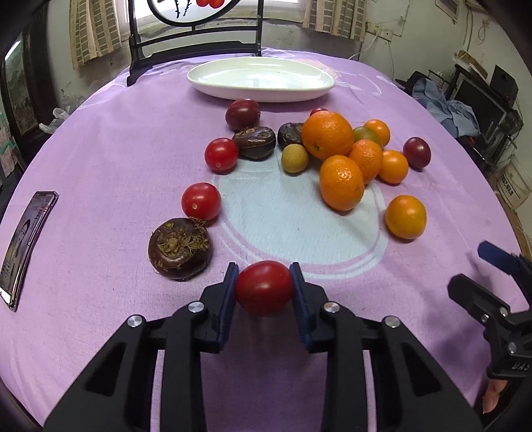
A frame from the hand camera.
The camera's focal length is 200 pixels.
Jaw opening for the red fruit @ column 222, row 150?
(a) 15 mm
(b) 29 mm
(b)
